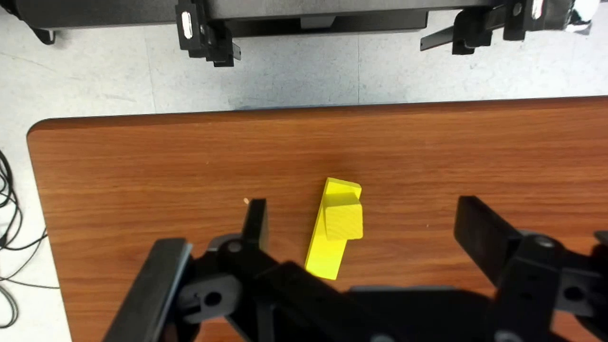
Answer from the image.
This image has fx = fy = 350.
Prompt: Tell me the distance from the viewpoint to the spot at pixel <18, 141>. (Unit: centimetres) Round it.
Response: 116

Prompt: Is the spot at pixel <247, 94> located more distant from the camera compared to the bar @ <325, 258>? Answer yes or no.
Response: yes

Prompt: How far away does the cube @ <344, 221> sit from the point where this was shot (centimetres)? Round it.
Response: 28

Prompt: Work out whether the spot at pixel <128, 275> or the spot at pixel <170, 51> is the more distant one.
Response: spot at pixel <170, 51>

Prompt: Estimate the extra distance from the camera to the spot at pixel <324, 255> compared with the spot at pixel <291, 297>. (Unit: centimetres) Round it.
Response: 24

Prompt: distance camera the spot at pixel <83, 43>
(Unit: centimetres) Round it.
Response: 106

